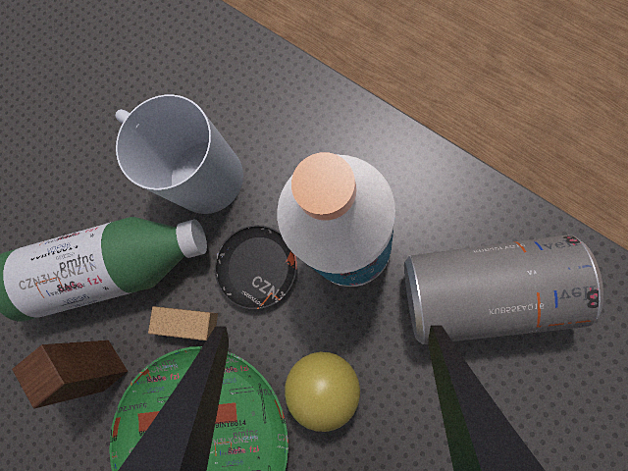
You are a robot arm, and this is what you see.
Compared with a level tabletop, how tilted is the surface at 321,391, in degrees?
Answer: 10 degrees
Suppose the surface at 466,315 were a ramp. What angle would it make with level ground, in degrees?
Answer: 29 degrees
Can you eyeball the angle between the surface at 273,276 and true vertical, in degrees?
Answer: 90 degrees
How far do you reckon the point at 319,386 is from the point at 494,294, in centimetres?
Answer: 13 cm
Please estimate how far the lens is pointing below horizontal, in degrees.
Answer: 76 degrees
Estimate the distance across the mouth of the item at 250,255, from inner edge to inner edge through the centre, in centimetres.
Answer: 7 cm
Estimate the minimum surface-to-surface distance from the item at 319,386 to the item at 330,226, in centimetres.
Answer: 5 cm
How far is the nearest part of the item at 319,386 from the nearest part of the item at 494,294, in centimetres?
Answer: 5 cm
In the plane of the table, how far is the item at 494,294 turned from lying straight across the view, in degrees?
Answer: 7 degrees
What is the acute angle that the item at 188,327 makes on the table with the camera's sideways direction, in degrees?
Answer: 6 degrees
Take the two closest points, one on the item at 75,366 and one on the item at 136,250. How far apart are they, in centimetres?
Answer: 3 cm
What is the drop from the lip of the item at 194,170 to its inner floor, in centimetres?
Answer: 8 cm
